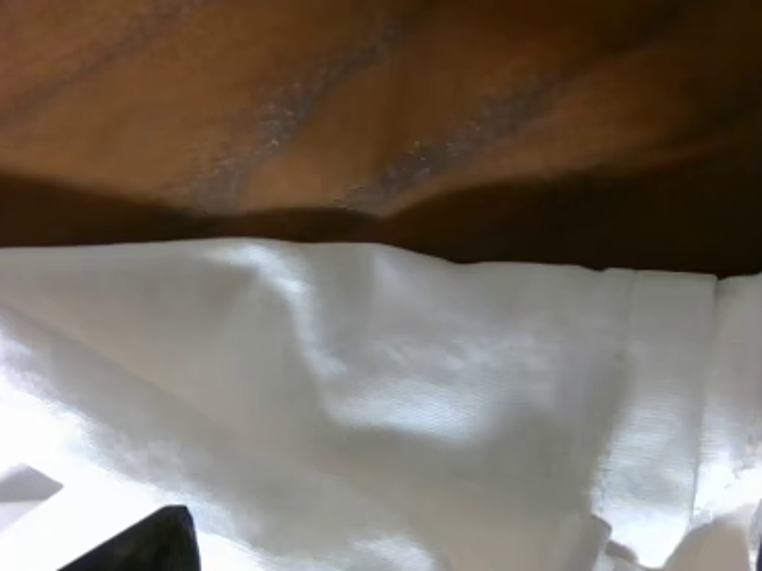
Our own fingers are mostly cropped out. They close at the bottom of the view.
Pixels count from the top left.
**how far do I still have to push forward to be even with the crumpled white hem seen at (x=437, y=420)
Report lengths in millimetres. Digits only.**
42

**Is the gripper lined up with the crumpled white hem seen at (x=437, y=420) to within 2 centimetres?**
yes

